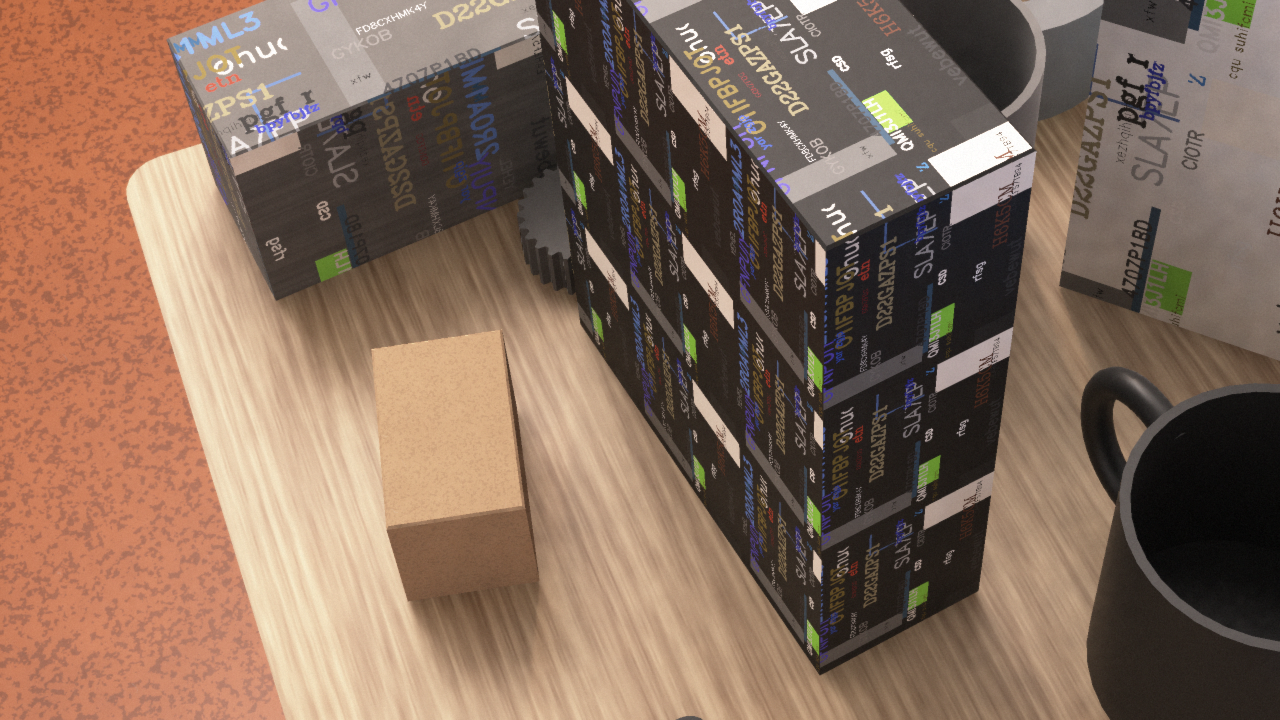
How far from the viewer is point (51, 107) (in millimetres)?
1795

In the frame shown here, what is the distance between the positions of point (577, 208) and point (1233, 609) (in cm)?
23.9

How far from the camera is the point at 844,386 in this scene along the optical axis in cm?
54.3

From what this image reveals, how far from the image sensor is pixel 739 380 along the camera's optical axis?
1.975ft

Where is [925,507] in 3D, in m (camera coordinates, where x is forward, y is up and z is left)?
(0.615, -0.042, -0.082)

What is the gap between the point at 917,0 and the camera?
0.71 meters

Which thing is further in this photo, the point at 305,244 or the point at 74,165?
the point at 74,165

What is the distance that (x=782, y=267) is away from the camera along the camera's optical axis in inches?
20.72

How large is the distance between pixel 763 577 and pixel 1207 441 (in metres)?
0.14

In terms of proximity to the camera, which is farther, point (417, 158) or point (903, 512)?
point (417, 158)

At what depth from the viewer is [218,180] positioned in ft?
2.55

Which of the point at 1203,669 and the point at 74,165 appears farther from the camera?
the point at 74,165

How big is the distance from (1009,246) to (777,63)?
0.07 meters

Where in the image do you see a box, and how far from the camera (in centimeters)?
(365, 123), 71.8 centimeters

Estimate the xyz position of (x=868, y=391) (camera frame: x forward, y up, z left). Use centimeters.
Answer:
(55.0, -0.8, -5.9)

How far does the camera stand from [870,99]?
520 mm

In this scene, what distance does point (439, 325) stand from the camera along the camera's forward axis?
75.2 centimetres

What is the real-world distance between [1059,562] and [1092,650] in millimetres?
40
